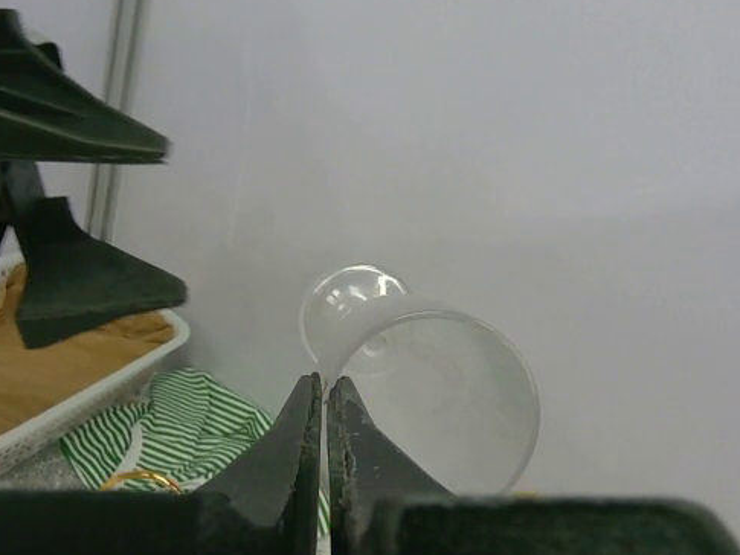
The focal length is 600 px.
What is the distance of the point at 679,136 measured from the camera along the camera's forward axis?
1.530ft

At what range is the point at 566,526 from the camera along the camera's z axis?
0.110 ft

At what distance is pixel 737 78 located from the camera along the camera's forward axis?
0.442m

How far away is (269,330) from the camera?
73.7cm

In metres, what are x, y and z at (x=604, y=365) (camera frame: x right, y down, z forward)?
(0.204, 0.077, 0.531)

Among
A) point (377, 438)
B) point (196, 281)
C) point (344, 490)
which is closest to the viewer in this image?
point (344, 490)

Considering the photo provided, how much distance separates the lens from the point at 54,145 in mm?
208

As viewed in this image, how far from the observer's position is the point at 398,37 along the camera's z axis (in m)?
0.566

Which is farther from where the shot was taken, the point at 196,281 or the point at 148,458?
the point at 196,281

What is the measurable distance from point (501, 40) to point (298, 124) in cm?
22.7

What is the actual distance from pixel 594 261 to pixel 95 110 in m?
0.415

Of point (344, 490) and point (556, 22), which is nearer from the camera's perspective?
point (344, 490)

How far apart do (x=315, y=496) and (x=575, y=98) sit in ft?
1.579

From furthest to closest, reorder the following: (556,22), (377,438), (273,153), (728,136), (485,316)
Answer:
(273,153) > (485,316) > (556,22) > (728,136) > (377,438)

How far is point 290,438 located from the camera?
9.9 centimetres

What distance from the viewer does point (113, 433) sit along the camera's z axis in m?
0.696

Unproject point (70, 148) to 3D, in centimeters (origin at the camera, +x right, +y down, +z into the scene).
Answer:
(-10.7, -4.6, 21.0)

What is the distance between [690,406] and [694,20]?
296 millimetres

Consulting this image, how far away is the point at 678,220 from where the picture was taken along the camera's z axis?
1.570 feet

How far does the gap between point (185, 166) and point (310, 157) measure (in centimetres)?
19.8

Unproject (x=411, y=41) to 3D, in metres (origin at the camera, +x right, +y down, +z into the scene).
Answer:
(0.036, -0.214, 0.560)

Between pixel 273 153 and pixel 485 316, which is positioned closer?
pixel 485 316

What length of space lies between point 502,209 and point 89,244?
1.206ft
